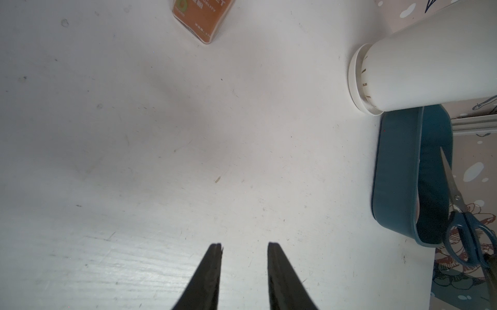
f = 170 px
(1) how far is the hand from the orange spice jar at (201, 15) at the finger tips
Answer in a sentence.
Solution: That's about 0.172 m.
